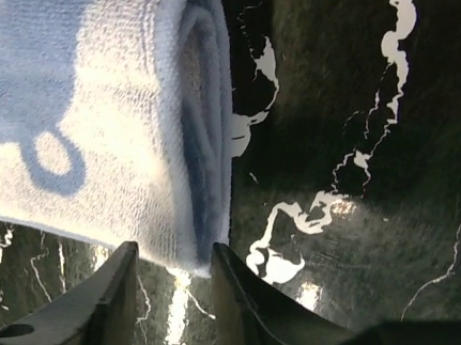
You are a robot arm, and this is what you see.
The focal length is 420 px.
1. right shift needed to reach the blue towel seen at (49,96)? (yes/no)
no
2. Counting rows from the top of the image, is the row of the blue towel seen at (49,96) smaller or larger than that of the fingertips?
smaller
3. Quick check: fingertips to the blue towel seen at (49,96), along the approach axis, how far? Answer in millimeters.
45 mm
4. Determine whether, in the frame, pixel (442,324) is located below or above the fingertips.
below
